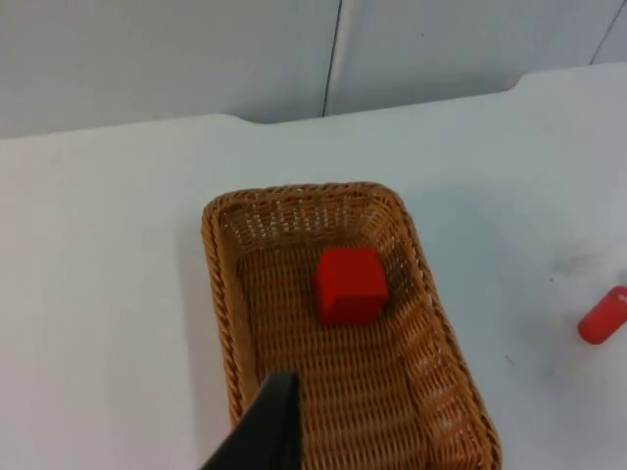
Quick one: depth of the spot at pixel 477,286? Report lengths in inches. 23.9
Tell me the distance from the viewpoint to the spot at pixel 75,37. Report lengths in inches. 22.8
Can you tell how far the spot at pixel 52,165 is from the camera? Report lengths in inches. 24.7
